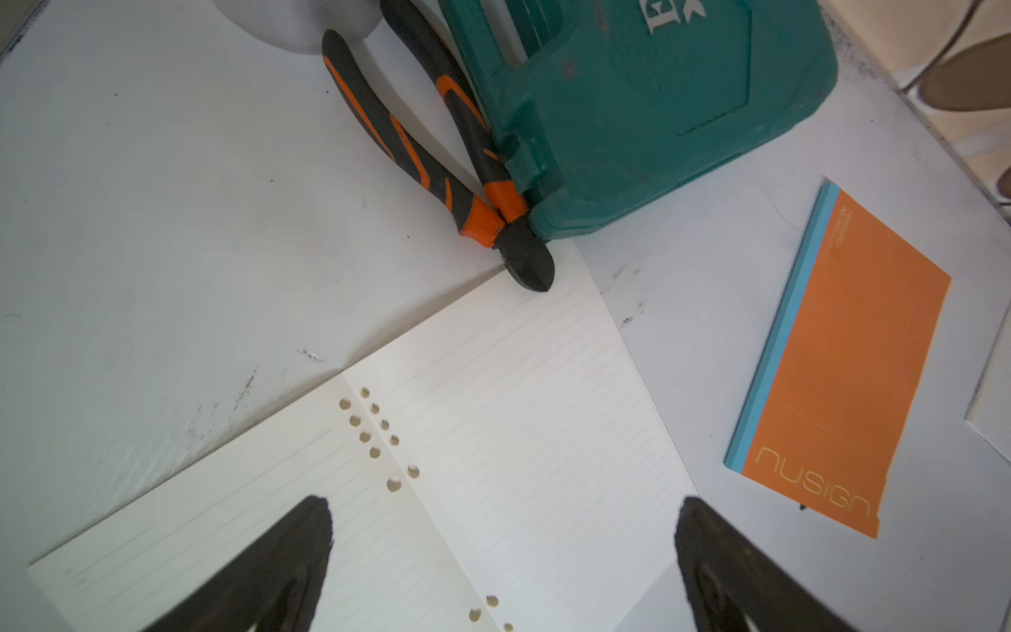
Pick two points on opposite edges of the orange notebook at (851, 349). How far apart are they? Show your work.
Actual span ≈ 21.4 cm
Edges: (799, 502), (892, 231)
Span in the image = √((892 − 799)² + (502 − 231)²) = 287 px
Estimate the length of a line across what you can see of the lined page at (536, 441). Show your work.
Actual span ≈ 21.3 cm
Edges: (455, 303), (633, 604)
Span in the image = √((633 − 455)² + (604 − 303)²) = 350 px
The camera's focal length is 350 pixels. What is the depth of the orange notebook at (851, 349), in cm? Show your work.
Depth = focal length × actual span ÷ span in the image = 350 × 21.4 ÷ 287 = 26.1 cm
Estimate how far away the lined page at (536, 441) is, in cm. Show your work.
Depth = focal length × actual span ÷ span in the image = 350 × 21.3 ÷ 350 = 21.3 cm
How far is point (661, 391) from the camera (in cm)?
23.1
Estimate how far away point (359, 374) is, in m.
0.186
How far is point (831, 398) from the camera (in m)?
0.263
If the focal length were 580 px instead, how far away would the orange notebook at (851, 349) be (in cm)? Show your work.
Depth = focal length × actual span ÷ span in the image = 580 × 21.4 ÷ 287 = 43.2 cm
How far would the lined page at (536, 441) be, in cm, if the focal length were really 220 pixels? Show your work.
Depth = focal length × actual span ÷ span in the image = 220 × 21.3 ÷ 350 = 13.4 cm
